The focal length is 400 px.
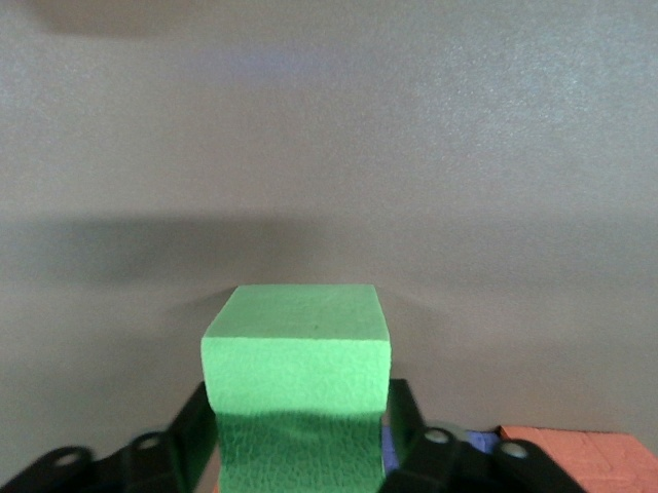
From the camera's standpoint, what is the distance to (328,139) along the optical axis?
166 millimetres

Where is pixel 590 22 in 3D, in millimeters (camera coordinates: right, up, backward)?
(101, 88, -154)

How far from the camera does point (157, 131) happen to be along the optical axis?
168mm

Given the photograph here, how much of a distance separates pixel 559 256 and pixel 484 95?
77mm

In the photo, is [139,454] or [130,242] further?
[130,242]

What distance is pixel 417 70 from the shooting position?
16.0cm

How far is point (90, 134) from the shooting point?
16.9cm

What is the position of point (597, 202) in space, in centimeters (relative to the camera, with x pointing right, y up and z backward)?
(11.3, 1.9, -16.8)

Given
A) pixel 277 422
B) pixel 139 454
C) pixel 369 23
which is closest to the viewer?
pixel 139 454

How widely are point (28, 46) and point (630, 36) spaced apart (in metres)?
0.242

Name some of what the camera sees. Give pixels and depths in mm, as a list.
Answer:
- green block (298, 350): 122 mm
- orange block (576, 457): 172 mm

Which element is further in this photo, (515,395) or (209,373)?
(515,395)

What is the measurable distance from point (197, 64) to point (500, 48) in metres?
0.122

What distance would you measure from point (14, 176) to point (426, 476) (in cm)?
20.0

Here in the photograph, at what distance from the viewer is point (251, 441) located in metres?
0.129

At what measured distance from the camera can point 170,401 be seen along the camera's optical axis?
0.193m

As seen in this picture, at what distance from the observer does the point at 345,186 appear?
170 millimetres

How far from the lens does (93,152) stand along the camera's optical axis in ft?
0.559
